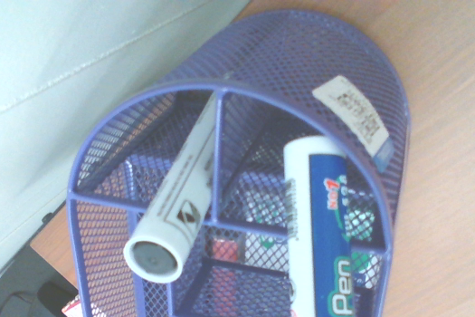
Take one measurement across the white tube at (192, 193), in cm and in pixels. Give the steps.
Physical size ~ 1.6 cm
Opposite edges: (165, 178), (210, 204)
Size in the image = sqrt((210 - 165)**2 + (204 - 178)**2) = 52 px
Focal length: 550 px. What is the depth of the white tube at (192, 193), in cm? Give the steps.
Distance = focal length * physical size / size in the image = 550 * 1.6 / 52 = 16.9 cm
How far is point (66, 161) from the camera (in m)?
0.452
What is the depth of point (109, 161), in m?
0.200
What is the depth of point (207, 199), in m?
0.168
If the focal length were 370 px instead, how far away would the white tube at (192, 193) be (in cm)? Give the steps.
Distance = focal length * physical size / size in the image = 370 * 1.6 / 52 = 11.4 cm
